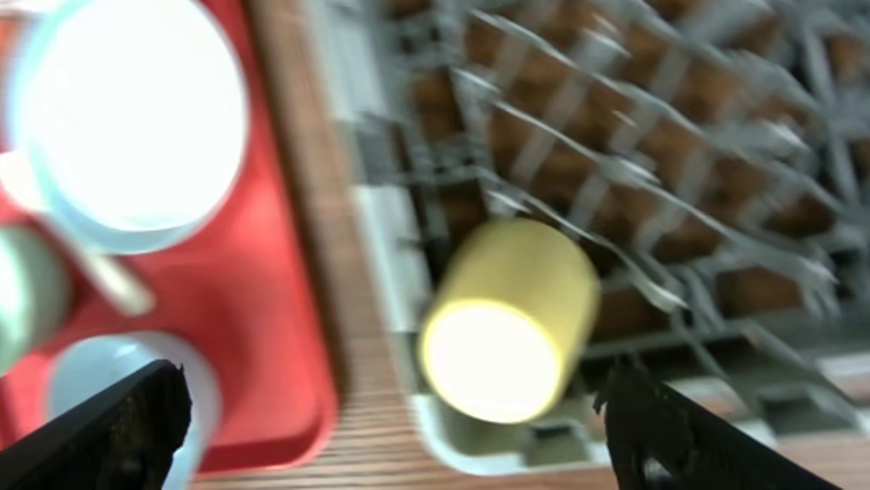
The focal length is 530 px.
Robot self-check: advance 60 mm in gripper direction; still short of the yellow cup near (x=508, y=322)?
yep
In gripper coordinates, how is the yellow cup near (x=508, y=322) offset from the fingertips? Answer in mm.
46 right, 62 down and 99 forward
